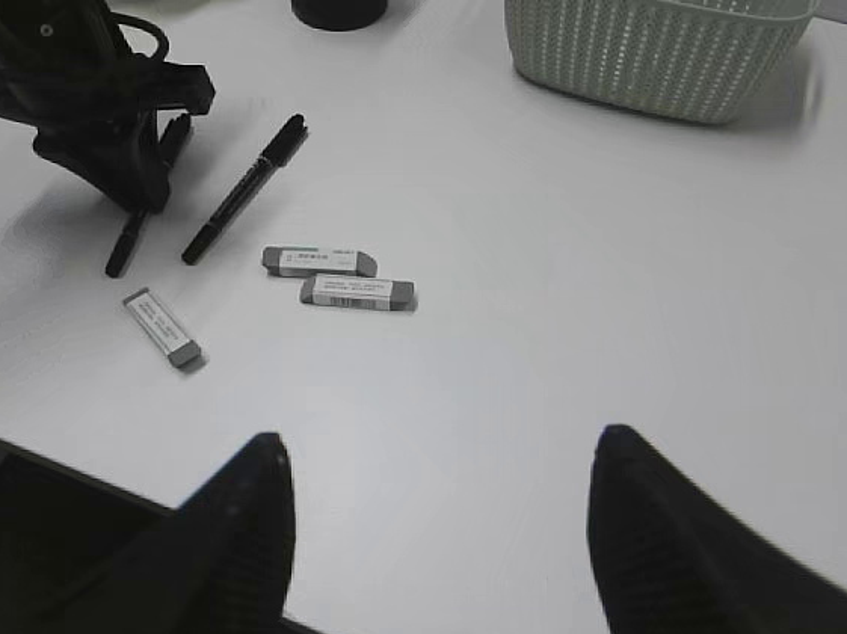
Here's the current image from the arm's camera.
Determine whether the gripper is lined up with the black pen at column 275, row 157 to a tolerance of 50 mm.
no
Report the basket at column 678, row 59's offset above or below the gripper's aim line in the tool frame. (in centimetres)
It's 3.6 cm up in the gripper's frame.
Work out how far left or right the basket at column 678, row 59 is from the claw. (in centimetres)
That's 15.5 cm right.
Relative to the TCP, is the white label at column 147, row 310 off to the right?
no
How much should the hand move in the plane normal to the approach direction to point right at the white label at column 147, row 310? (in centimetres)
Move 15.4 cm left and 7.8 cm down.
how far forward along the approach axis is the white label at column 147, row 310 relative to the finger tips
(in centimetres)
26.7 cm in the pointing direction.
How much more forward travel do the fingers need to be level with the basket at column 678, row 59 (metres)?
The basket at column 678, row 59 is 0.400 m ahead.
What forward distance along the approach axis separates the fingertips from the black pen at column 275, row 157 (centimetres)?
37.8 cm.
